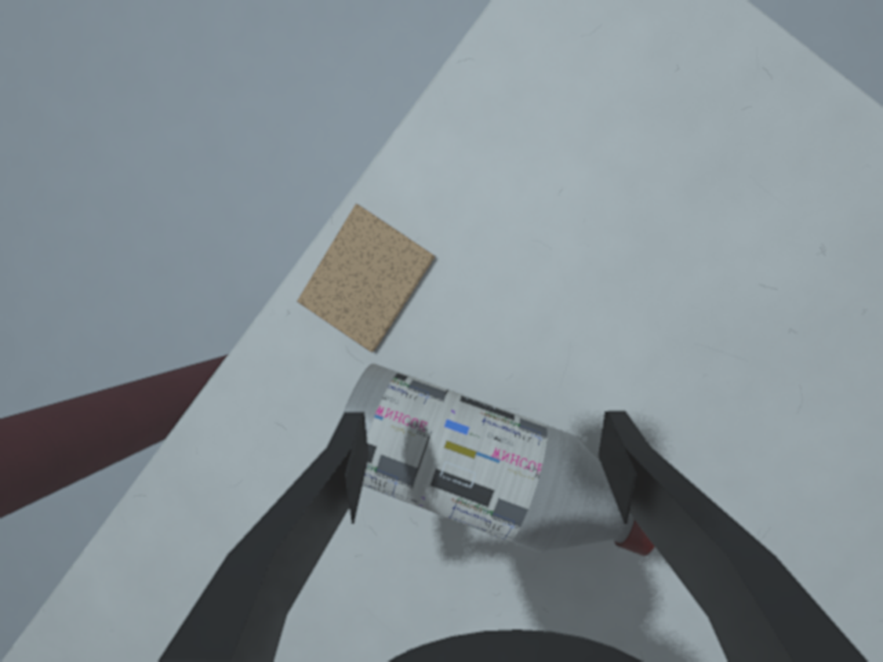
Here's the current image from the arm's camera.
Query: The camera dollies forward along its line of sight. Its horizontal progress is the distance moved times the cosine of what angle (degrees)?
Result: 81
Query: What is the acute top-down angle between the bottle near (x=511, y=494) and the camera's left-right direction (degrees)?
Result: 18
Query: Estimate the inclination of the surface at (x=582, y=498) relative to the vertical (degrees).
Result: 53
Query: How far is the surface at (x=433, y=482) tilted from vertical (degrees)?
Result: 80
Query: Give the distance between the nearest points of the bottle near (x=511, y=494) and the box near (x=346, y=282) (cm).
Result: 1.0
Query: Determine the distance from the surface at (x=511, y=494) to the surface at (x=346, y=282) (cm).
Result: 14.5
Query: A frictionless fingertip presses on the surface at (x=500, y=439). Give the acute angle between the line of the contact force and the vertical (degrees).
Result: 48
